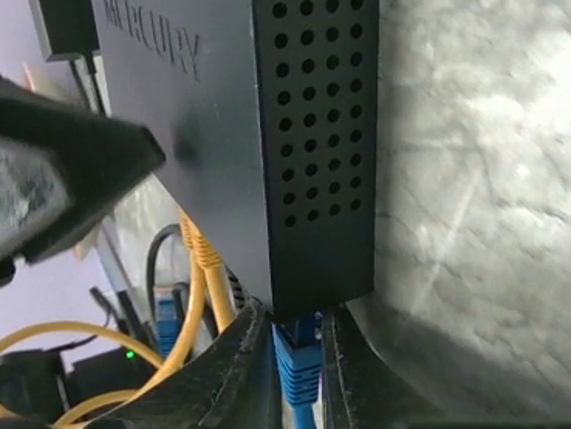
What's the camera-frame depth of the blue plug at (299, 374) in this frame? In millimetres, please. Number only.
148

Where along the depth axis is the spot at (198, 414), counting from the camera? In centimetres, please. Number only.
8

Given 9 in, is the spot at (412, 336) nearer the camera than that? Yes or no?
Yes.

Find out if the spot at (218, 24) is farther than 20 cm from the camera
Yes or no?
No.

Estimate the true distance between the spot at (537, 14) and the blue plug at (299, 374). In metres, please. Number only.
0.10

